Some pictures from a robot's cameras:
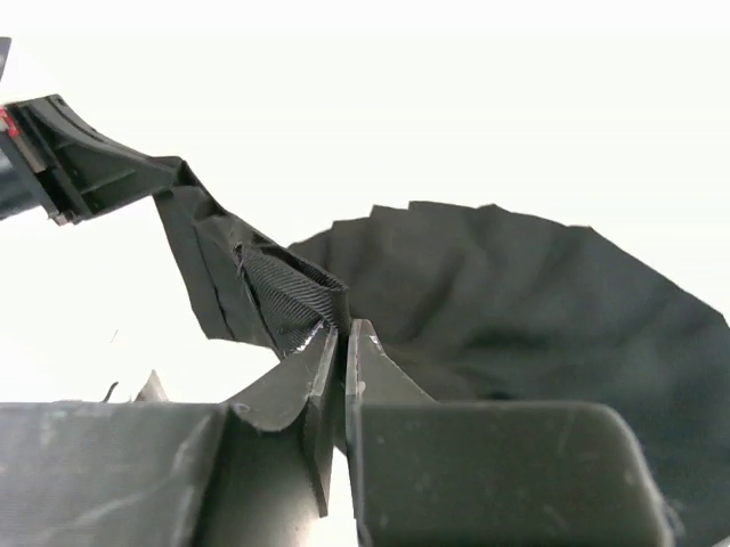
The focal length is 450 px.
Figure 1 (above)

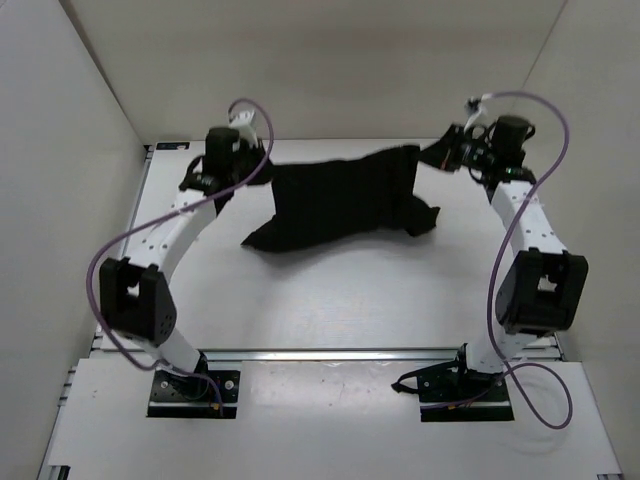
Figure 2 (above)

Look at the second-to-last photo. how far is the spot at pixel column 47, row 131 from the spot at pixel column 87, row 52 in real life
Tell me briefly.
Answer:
Around 17.9 in.
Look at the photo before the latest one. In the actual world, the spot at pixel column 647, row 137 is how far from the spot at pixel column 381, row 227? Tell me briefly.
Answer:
Close to 10.5 in.
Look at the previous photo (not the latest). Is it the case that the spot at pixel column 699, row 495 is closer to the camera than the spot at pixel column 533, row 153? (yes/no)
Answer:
yes
